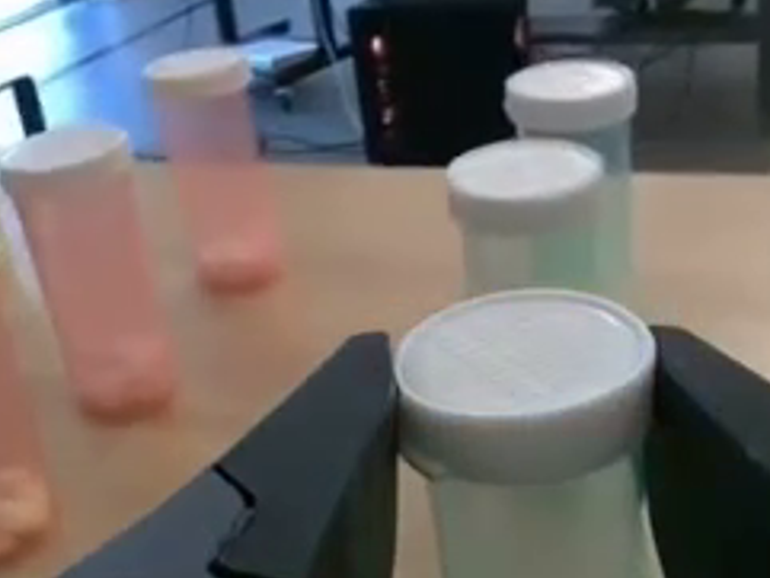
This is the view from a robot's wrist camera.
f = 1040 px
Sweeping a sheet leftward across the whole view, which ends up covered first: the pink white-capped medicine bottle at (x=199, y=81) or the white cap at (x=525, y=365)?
the white cap
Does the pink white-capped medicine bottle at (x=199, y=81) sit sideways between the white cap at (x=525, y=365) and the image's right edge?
no
